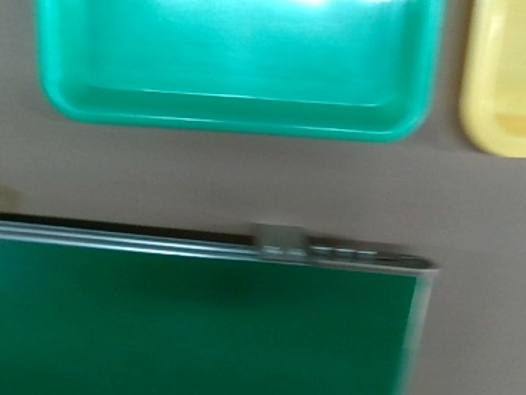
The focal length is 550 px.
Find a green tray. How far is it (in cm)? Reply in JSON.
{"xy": [228, 13], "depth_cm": 35.8}
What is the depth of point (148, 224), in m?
0.405
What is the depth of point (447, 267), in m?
0.415
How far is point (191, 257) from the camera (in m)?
0.343
